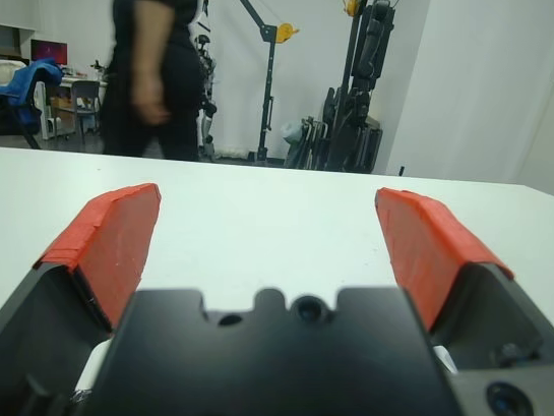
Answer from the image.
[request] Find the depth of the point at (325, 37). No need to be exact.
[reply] 305 centimeters
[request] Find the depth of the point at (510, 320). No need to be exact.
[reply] 7 centimeters
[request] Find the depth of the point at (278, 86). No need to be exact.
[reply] 315 centimeters
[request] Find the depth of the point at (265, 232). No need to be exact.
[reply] 40 centimeters
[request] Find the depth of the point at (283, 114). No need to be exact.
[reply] 323 centimeters
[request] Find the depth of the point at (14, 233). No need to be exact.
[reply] 30 centimeters
